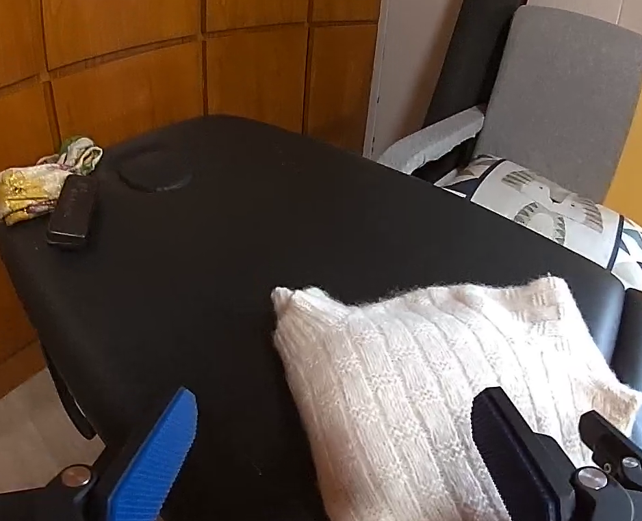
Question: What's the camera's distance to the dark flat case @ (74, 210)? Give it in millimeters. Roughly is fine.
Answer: 402 mm

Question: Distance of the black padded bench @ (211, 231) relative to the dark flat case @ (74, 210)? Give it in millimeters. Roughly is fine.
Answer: 161 mm

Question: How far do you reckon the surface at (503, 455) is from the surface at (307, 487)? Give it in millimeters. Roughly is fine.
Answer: 187 mm

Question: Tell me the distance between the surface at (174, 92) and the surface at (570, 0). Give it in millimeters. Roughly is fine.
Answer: 1049 mm

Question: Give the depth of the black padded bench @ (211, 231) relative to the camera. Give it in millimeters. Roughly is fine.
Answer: 471 mm

